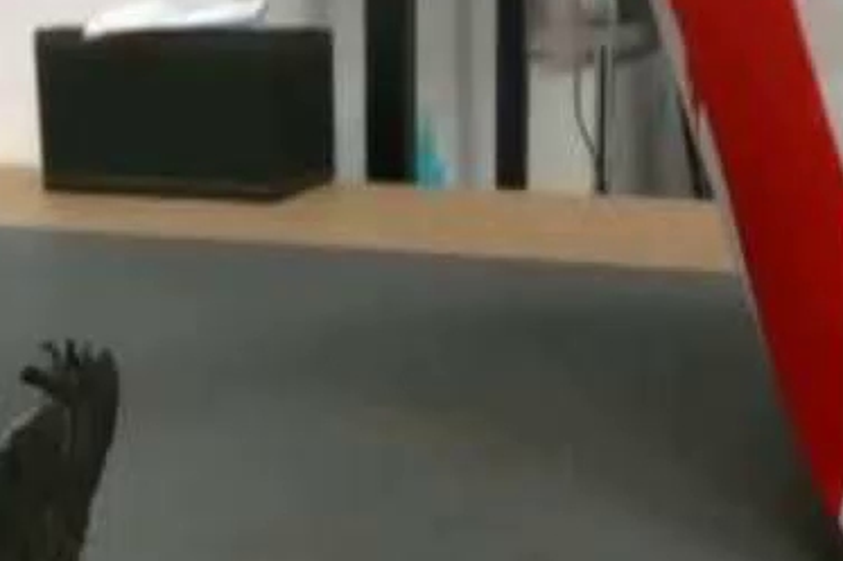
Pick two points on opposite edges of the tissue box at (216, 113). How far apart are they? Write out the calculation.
Actual span ≈ 22.7 cm
Edge pixels: (39, 113), (333, 113)
Span in the image = 333 - 39 = 294 px
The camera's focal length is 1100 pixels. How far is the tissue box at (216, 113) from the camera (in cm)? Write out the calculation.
Distance from the camera = focal length * actual span / span in the image = 1100 * 22.7 / 294 = 84.9 cm
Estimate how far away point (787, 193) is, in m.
0.294
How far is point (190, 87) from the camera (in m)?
0.824
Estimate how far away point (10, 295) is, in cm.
57.2
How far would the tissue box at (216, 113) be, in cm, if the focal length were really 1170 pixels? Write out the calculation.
Distance from the camera = focal length * actual span / span in the image = 1170 * 22.7 / 294 = 90.3 cm
